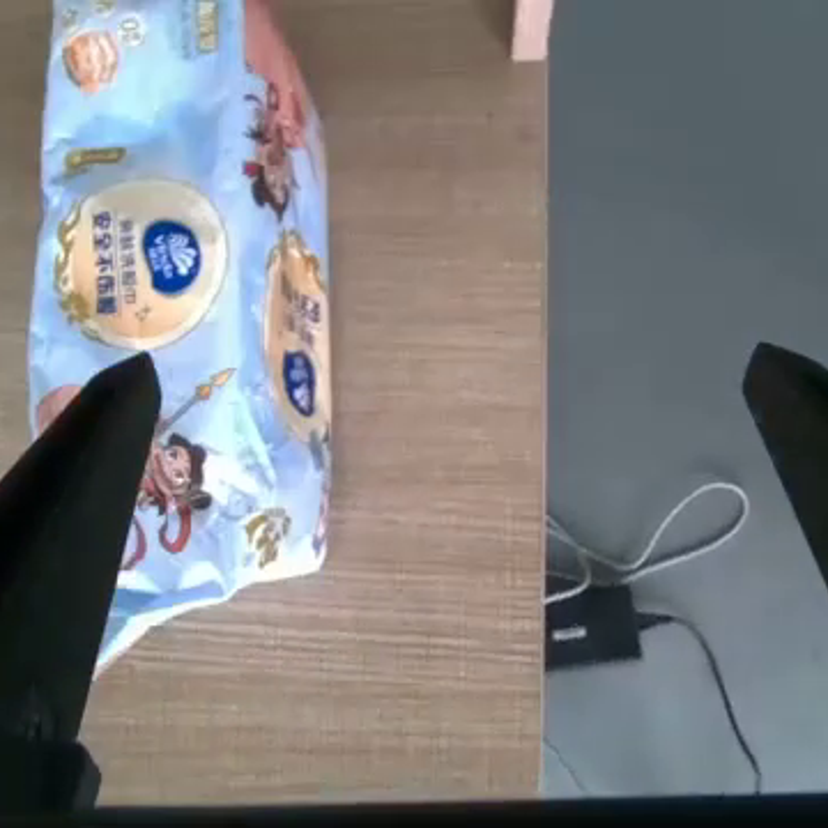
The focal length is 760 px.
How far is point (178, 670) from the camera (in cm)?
31.0
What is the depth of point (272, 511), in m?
0.234
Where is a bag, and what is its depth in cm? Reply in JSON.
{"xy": [180, 249], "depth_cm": 22.8}
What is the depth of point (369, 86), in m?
0.348
